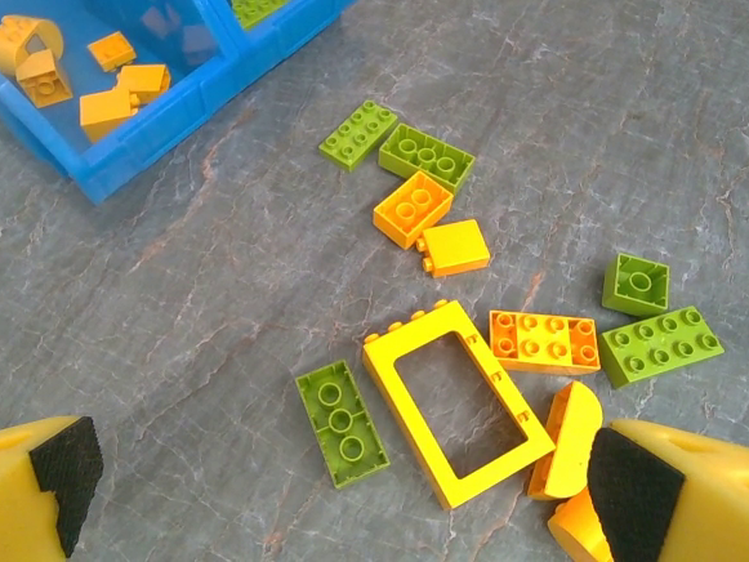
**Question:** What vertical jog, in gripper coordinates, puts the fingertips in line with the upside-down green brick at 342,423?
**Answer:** down: 5.5 inches

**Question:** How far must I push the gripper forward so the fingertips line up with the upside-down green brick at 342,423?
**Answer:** 5.8 inches

